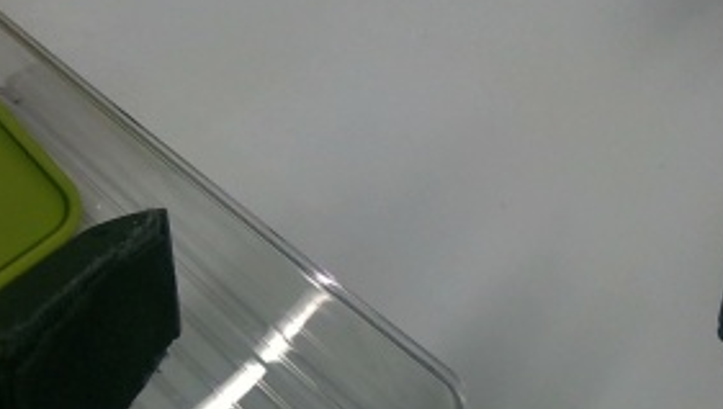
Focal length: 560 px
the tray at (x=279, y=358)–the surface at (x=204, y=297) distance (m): 0.036
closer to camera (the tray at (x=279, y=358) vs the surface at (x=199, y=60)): tray at (x=279, y=358)
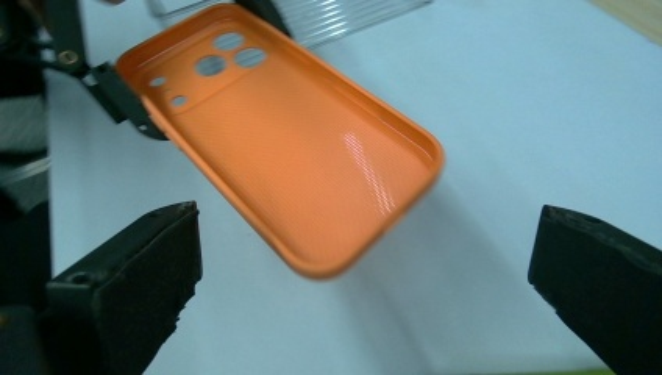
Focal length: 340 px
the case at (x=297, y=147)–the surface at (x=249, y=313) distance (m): 0.114
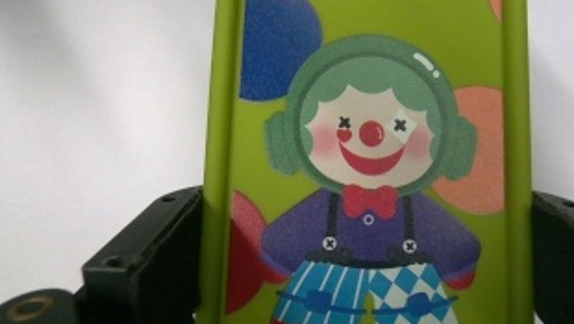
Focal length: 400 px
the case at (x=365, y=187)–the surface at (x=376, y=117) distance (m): 0.015
